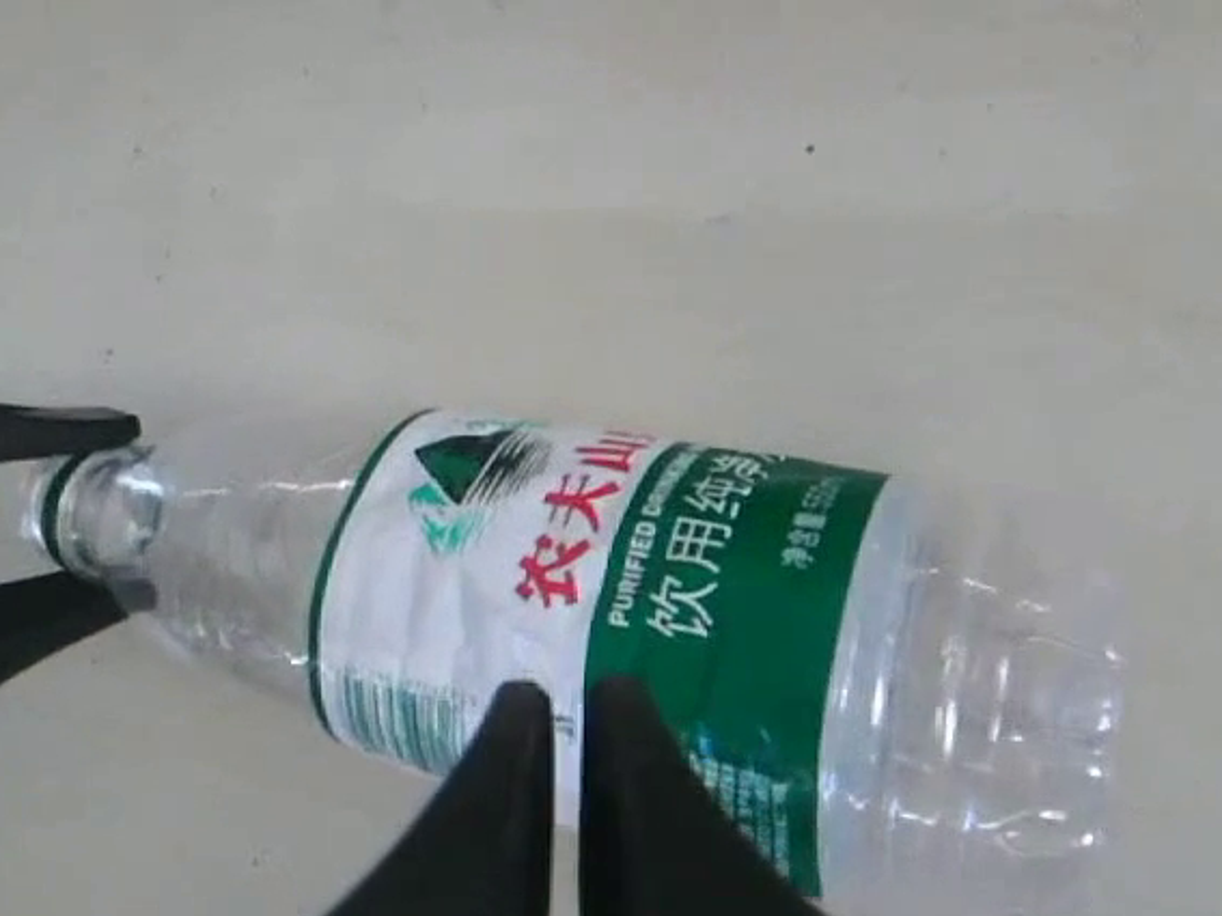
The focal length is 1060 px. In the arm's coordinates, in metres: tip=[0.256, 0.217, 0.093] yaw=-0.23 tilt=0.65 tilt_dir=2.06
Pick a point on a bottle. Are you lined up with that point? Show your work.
Bottle: at (746, 585)
Spot straight below the gripper: (670, 725)
Gap right in the image ≈ 0.011 m
Gap up in the image ≈ 0.020 m
Image right, in the arm's axes = (cos(yaw), sin(yaw)) = (cos(-0.23), sin(-0.23)) = (0.974, -0.228)
Image up, in the arm's axes = (-sin(yaw), cos(yaw)) = (0.228, 0.974)
Move = gap right · image right + gap up · image up = 0.011 · (0.974, -0.228) + 0.020 · (0.228, 0.974) = (0.015, 0.017) m
New position = tip + move = (0.256, 0.217) + (0.015, 0.017) = (0.271, 0.234) m
Distance to move = √(0.015² + 0.017²) = 0.023 m
Lined up (within 0.02 m)? 0.023 ≥ 0.02, so no
